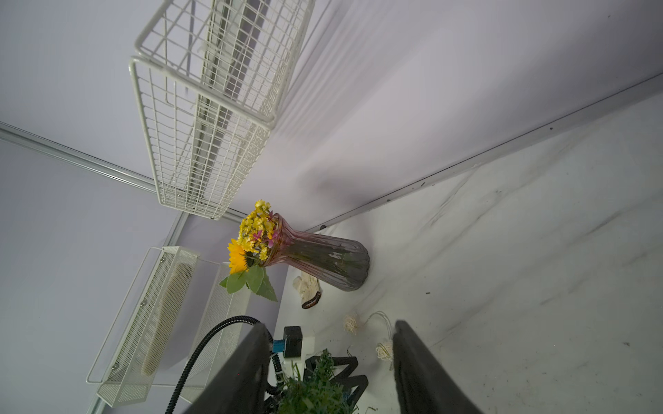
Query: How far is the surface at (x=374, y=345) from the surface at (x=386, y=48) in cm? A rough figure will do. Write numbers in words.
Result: forty-four centimetres
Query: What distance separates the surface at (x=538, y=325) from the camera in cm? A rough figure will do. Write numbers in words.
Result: twenty-five centimetres
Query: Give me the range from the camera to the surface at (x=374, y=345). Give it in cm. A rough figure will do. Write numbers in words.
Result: forty-two centimetres
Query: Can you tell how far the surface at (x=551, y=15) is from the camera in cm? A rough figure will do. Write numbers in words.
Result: twenty-two centimetres
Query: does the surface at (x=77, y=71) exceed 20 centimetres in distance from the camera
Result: yep
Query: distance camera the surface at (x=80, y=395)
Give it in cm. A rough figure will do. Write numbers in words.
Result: fifty-six centimetres
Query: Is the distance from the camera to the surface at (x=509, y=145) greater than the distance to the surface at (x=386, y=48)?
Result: yep
